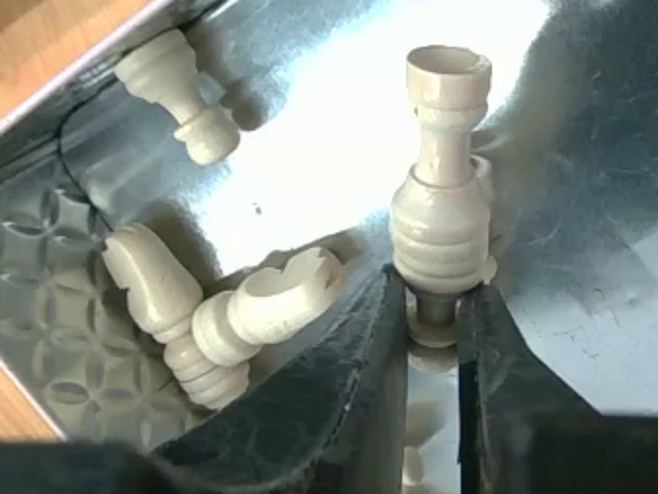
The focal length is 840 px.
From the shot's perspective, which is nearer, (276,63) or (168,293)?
(276,63)

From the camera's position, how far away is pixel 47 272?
0.656ft

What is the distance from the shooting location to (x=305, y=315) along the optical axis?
7.41 inches

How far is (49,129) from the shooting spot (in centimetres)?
20.3

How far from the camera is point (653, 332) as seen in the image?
17.4 centimetres

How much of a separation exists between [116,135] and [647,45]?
123 mm

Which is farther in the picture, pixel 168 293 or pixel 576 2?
pixel 168 293

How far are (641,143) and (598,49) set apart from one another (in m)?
0.021

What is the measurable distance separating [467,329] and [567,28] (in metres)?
0.067

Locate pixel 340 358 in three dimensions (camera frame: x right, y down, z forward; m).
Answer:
(0.002, 0.014, 0.106)

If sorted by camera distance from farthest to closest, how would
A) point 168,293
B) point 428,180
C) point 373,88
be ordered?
point 168,293
point 373,88
point 428,180

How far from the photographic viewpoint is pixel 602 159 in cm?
16.1

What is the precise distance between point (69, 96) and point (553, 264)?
0.103 m

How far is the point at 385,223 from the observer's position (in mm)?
188

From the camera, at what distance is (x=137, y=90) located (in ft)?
0.579

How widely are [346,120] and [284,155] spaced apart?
0.059 ft

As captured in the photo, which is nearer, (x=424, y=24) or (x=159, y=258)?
(x=424, y=24)

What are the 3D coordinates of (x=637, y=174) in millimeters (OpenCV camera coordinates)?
(61, -14, 159)

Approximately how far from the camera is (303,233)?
198mm

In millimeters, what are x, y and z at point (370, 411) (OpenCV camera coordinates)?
(5, 18, 94)

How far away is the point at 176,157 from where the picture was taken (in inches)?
7.91

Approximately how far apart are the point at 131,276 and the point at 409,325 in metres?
0.085

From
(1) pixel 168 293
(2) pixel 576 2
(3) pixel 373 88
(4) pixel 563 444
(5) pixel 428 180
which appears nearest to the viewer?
(4) pixel 563 444
